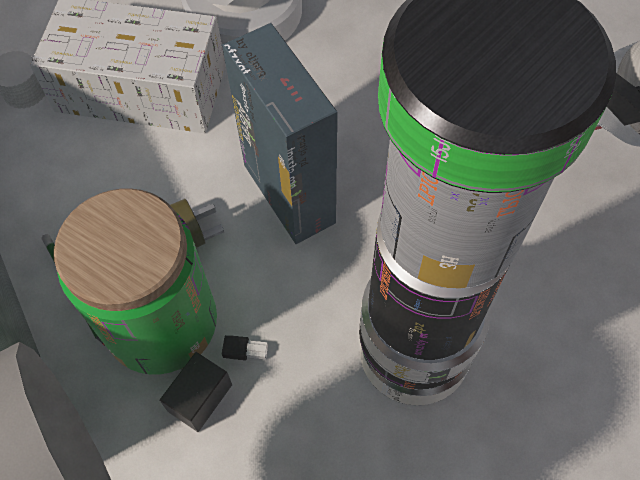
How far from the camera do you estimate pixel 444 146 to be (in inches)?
10.71

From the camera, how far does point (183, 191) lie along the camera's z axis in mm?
673

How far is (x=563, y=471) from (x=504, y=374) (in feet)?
0.264

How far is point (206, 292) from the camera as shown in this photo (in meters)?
0.562

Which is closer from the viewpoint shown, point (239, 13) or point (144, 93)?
point (144, 93)

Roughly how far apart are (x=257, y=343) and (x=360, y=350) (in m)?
0.080

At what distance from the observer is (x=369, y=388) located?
59.2cm

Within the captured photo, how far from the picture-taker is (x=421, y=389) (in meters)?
0.551

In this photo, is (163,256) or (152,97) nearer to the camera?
(163,256)

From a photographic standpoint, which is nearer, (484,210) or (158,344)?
(484,210)

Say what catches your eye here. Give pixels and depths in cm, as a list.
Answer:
- plug (243, 348): 59.5 cm
- box (131, 64): 65.2 cm

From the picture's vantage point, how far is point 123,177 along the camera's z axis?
26.79 inches

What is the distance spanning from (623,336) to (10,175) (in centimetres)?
53.2

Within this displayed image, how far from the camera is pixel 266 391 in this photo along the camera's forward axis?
0.592 meters

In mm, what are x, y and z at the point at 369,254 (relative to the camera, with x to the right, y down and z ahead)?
(41, 12, 644)

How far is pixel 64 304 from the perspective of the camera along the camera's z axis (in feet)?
2.056

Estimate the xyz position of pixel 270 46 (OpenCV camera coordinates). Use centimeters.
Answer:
(-3.4, -13.5, 54.1)

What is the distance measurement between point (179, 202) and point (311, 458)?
0.228 meters
